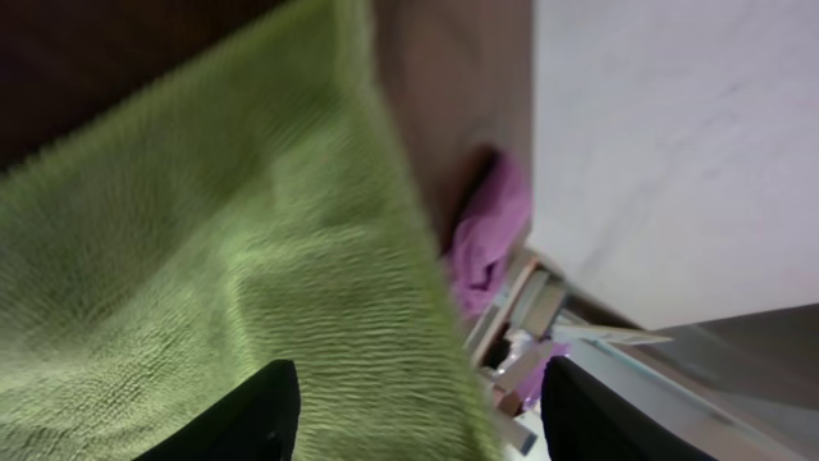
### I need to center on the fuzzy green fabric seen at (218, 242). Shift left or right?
left

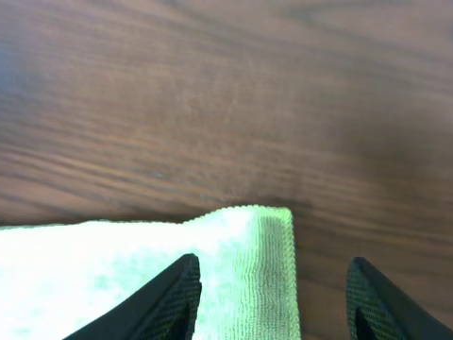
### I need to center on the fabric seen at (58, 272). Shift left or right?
left

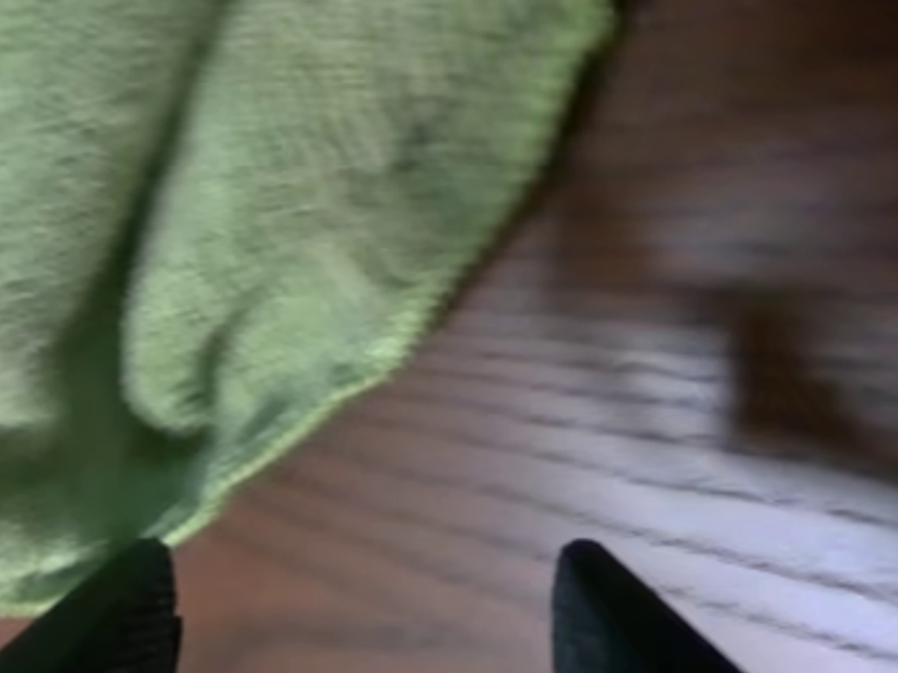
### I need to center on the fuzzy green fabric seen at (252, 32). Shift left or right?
left

